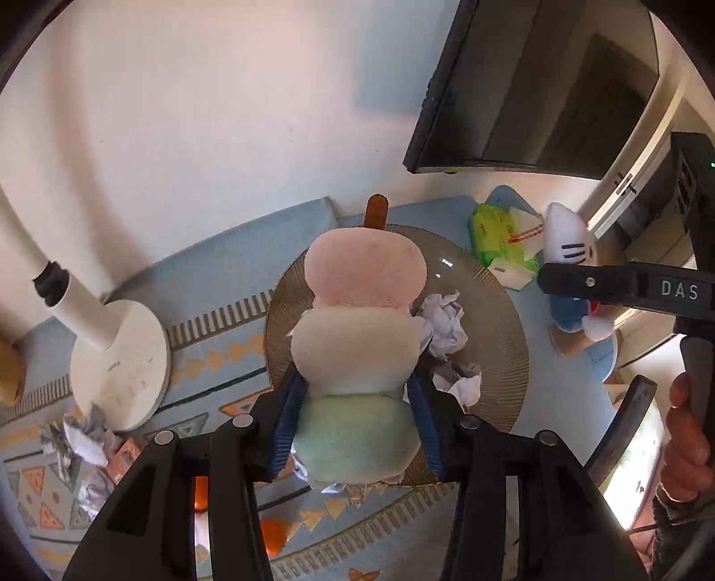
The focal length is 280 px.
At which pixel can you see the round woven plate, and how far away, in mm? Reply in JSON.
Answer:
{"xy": [501, 358], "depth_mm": 268}

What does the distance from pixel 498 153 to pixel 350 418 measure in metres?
0.311

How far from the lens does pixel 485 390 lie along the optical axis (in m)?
0.259

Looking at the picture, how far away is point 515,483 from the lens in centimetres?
24.2

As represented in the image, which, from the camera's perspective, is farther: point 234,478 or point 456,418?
point 456,418

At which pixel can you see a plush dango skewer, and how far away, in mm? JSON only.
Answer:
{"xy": [358, 353], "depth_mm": 93}

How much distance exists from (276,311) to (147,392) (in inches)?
6.54

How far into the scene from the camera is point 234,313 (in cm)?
28.9

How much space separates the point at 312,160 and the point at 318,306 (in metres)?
0.243

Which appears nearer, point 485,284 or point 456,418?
point 456,418

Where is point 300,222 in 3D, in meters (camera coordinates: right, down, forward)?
(-0.069, -0.099, 0.337)

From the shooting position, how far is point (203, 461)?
60mm

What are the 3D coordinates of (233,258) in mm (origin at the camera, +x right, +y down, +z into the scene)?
(-150, -50, 315)

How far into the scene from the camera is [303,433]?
0.283 feet

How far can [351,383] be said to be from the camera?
9.4 centimetres

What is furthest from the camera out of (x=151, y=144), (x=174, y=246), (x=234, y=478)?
(x=174, y=246)

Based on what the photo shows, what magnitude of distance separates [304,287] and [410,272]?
0.170 m

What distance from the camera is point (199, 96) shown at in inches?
6.05

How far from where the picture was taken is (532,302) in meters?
0.398
